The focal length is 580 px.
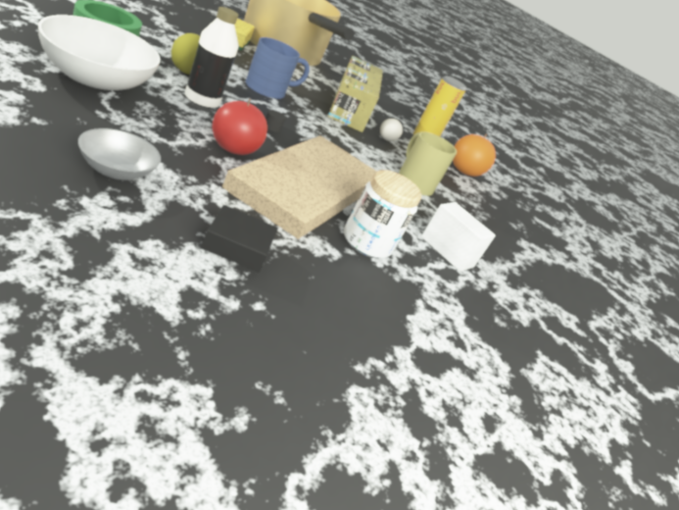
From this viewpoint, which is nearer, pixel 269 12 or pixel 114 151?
pixel 114 151

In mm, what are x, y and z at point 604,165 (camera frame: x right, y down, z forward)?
(770, -261, 1700)

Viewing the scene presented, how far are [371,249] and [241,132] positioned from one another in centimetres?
23.9

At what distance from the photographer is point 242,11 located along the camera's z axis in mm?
1436

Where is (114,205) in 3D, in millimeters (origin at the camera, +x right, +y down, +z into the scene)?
(-244, -54, 624)

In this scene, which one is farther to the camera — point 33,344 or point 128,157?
point 128,157

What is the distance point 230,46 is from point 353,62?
38.1cm

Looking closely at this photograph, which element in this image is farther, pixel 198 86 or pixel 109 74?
pixel 198 86

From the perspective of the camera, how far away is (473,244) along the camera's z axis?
805 millimetres

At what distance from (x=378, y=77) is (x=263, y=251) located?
674 mm

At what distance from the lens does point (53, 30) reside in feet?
2.686

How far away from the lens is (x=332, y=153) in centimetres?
90.3

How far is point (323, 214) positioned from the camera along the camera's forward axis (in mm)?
754

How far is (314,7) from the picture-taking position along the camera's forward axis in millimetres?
1379

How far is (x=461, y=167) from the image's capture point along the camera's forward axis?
3.697ft

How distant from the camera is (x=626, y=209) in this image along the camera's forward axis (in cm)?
142.7

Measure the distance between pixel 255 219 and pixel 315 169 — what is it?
7.77 inches

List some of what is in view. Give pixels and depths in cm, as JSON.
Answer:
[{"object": "box", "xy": [301, 184], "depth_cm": 77.9}, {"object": "ball", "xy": [391, 129], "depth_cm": 109.8}, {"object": "mug", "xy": [427, 161], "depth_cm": 95.3}, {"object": "cap", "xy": [274, 121], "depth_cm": 93.4}]
